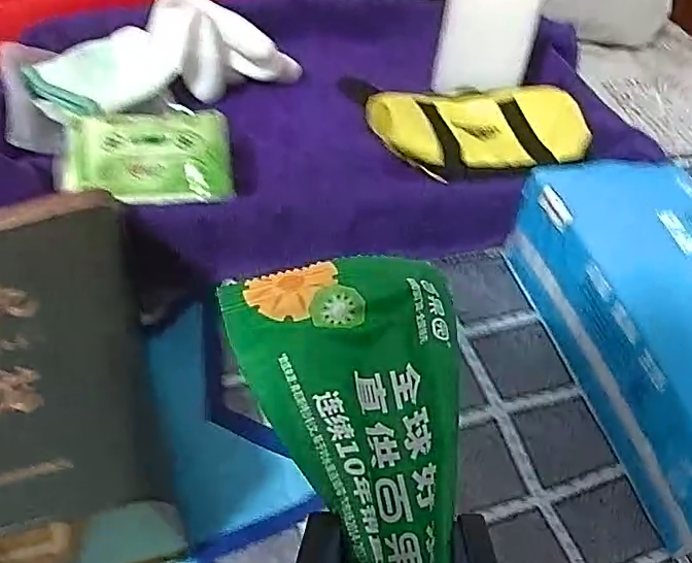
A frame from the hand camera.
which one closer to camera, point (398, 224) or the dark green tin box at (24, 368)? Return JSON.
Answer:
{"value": "dark green tin box at (24, 368)"}
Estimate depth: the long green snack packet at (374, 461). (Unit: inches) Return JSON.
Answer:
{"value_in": 4.6}
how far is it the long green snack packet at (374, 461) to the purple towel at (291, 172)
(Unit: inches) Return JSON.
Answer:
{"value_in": 8.3}
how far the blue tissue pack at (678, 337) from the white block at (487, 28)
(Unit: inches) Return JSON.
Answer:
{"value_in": 8.5}
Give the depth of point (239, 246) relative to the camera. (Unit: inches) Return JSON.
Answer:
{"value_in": 9.9}
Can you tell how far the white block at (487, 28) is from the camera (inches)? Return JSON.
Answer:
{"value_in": 13.2}
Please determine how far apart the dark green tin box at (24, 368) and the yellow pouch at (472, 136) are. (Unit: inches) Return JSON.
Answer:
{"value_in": 9.3}
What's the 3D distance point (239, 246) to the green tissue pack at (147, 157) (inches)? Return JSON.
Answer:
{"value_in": 2.3}
